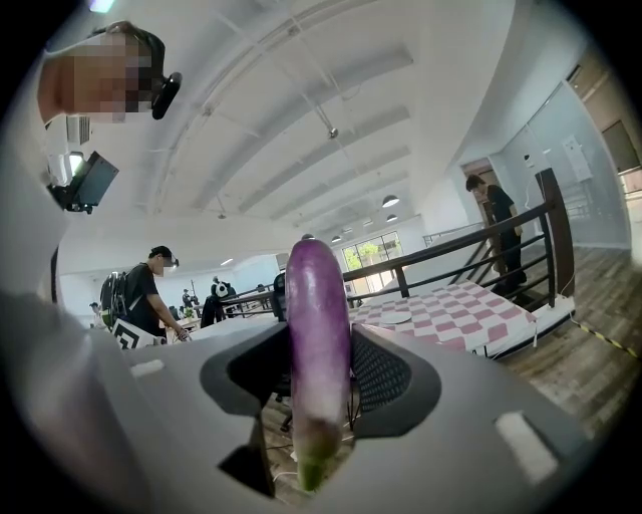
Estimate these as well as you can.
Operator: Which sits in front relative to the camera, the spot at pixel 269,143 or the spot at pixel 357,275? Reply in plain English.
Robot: The spot at pixel 357,275.
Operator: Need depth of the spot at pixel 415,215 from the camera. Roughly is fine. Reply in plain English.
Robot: About 5.8 m.
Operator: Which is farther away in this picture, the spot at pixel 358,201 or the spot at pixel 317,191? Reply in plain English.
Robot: The spot at pixel 358,201, I'd say.
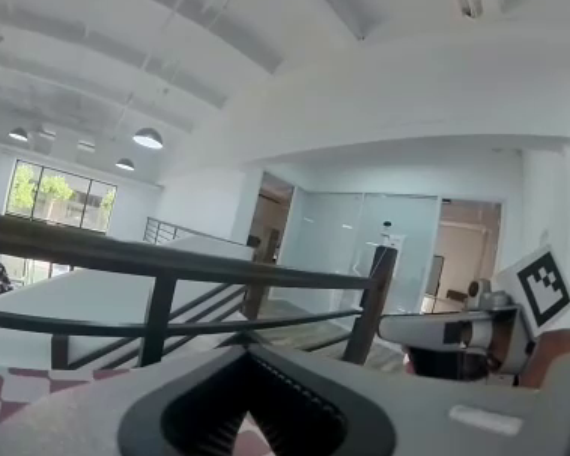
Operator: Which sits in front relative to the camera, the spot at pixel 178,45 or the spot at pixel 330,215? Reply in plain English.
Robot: The spot at pixel 178,45.
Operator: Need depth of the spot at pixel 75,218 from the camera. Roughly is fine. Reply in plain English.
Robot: About 4.1 m.
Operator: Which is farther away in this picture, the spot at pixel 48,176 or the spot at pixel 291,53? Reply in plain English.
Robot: The spot at pixel 48,176, I'd say.
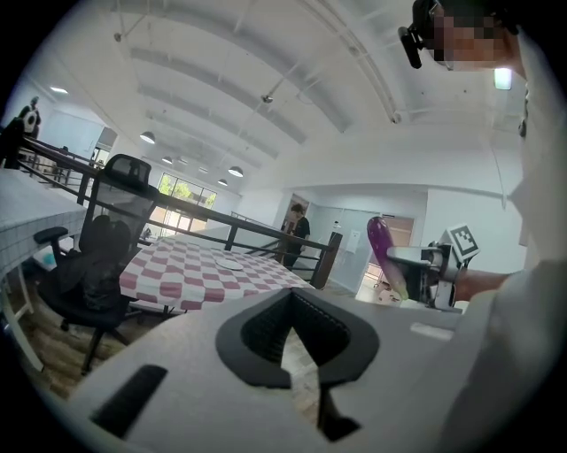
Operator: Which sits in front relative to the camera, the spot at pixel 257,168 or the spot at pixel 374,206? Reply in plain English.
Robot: The spot at pixel 374,206.
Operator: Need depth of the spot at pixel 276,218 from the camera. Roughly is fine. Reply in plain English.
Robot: About 4.4 m.
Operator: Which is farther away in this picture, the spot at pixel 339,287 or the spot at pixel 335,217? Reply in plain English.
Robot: The spot at pixel 335,217, I'd say.
